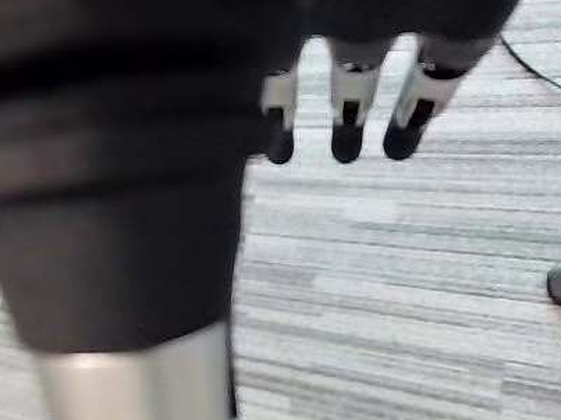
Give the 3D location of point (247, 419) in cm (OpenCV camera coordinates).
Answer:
(-5.1, 31.7, 60.5)

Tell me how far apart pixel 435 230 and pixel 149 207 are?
61.6cm

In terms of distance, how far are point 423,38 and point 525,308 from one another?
0.573 m

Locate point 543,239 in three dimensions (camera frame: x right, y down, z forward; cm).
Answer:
(35.4, 4.1, 56.5)

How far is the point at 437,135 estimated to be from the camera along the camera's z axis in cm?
66.0

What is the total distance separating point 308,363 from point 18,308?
1.966 feet

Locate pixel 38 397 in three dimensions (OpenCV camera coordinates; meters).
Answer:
(-0.447, 0.344, 0.738)

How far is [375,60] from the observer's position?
12.7cm

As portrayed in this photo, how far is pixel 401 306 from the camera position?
59.1cm

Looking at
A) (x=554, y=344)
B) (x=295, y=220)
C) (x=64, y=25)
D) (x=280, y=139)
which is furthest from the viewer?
(x=295, y=220)

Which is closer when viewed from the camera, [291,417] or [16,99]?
[16,99]

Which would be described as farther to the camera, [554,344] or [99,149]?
[554,344]

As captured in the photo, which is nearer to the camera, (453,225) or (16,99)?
(16,99)

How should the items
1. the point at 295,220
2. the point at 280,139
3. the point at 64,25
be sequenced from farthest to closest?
1. the point at 295,220
2. the point at 280,139
3. the point at 64,25

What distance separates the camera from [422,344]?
1.854 feet

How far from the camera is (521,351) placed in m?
0.528

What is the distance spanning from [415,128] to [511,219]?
505 millimetres

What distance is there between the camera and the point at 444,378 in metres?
0.542

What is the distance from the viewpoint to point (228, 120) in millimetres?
51

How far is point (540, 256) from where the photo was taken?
559 mm

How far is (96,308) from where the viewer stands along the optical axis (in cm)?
4.8

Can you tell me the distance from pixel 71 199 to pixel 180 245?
0.041 feet
